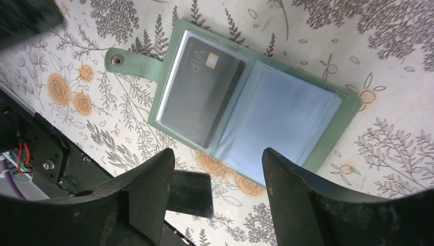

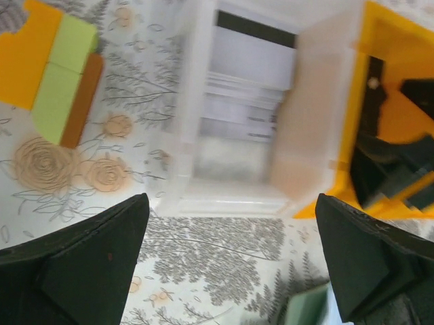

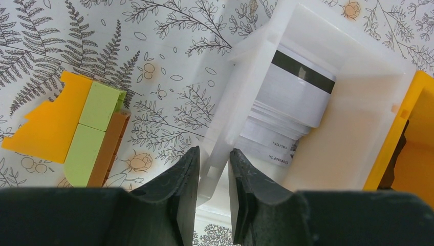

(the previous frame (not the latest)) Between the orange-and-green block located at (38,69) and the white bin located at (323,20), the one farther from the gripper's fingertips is the white bin.
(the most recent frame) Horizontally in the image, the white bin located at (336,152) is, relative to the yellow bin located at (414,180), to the left.
